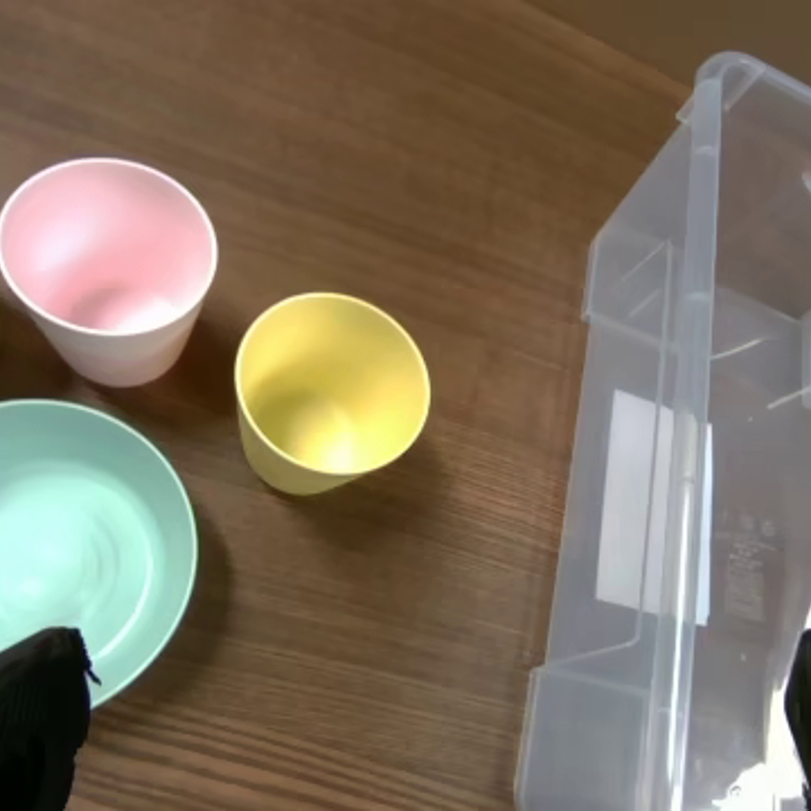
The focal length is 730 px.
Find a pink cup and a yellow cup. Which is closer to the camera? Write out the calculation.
Pink cup: pixel (104, 228), depth ~ 31.2 cm
Yellow cup: pixel (334, 386), depth ~ 35.6 cm
Comparison: 31.2 < 35.6
Closer: pink cup
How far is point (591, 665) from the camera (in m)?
0.30
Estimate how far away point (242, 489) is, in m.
0.34
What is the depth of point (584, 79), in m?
0.52
